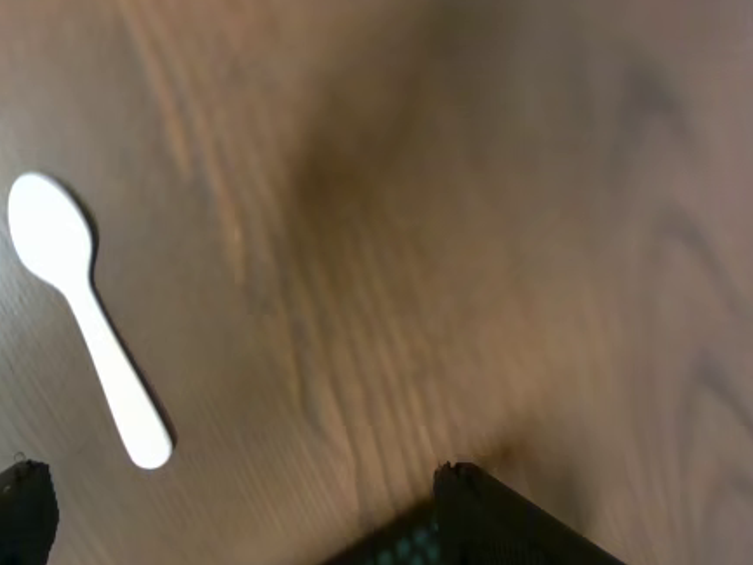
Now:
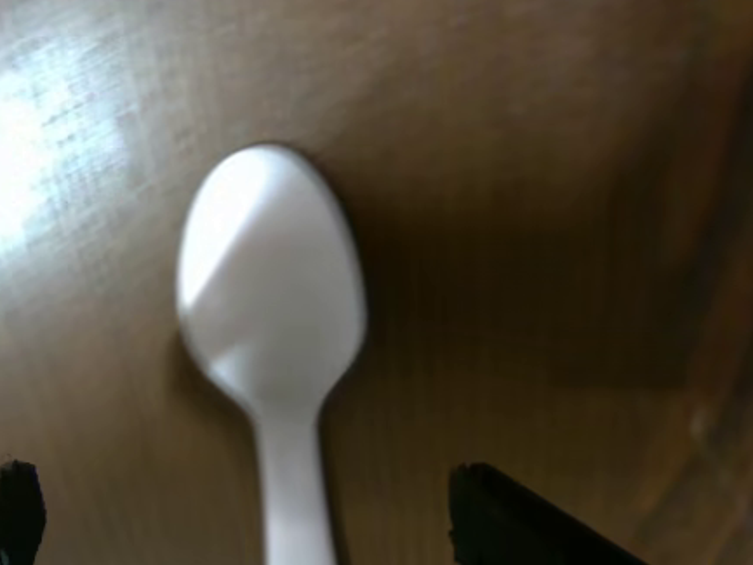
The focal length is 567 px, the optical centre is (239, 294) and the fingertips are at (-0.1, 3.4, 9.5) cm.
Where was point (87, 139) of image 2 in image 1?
out of view
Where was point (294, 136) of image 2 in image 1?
[41, 166]
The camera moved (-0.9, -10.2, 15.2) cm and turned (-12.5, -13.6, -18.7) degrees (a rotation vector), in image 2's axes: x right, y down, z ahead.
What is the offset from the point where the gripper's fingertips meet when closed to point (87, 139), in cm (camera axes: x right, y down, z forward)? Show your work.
In image 1: out of view, so can't triangulate
Depth ~ 10.4 cm
Right of the camera = (x - centre x) * depth / focal length = (87 - 239) * 10.4 / 567 = -2.8 cm
Down from the camera = (y - centre y) * depth / focal length = (139 - 294) * 10.4 / 567 = -2.8 cm
Offset = (right, down, depth) - fingertips = (-2.8, -2.8, 10.4) - (-0.1, 3.4, 9.5) = (-2.7, -6.2, 0.9) cm
Between the fingers? no
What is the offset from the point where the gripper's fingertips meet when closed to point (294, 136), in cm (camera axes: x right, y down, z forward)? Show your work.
In image 1: (41, 166)
Lens distortion: small
With the camera's turn undone = (41, 166) rotated by (12.5, 13.6, 18.7) degrees = (244, -1)
Shift in y = -1 - 136 = -137 px
Pixels from centre = -1 - 294 = -295 px
Depth = (focal length * move down - pixels from centre * move ahead) / shift = (567 * (-10.2) - (-295) * 15.2) / (-137) = (-5783.4 - (-4484)) / (-137) = -1299.4 / (-137) = 9.5 cm
Right of the camera = (x - centre x) * depth / focal length = (294 - 239) * 9.5 / 567 = 0.9 cm
Down from the camera = (y - centre y) * depth / focal length = (136 - 294) * 9.5 / 567 = -2.6 cm
Offset = (right, down, depth) - fingertips = (0.9, -2.6, 9.5) - (-0.1, 3.4, 9.5) = (1.0, -6.0, 0.0) cm
Between the fingers? no
